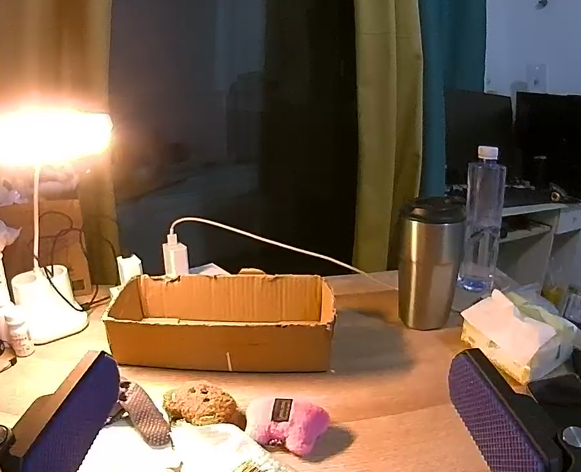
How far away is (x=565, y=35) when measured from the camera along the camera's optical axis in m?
1.475

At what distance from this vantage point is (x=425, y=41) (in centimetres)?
102.2

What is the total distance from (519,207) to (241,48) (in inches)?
40.67

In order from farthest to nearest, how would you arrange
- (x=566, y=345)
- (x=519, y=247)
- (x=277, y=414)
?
(x=519, y=247) > (x=566, y=345) > (x=277, y=414)

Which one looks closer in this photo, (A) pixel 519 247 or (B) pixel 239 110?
(B) pixel 239 110

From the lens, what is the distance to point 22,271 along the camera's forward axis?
0.534m

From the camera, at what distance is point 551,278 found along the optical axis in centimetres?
163.2

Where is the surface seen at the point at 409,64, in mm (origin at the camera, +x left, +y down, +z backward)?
(-337, -480, -1014)

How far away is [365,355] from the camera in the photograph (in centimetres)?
46.2

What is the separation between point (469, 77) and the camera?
1.457 metres

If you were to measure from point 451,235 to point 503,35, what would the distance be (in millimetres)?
1947

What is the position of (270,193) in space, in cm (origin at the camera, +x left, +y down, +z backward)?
(5.9, -12.2, -114.7)

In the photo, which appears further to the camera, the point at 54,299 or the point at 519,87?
the point at 519,87

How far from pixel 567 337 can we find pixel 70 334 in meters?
0.643

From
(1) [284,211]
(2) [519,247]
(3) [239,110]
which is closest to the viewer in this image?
(3) [239,110]

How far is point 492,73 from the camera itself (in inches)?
69.93

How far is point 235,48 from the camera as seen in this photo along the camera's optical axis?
1012mm

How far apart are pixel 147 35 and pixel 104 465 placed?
949mm

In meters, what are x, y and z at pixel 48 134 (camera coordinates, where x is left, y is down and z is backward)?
(0.255, -0.107, -0.356)

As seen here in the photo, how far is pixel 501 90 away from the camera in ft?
5.927

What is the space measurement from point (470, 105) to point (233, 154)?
1.014 metres

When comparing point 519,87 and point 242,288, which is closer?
point 242,288

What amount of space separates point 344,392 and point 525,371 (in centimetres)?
20.2
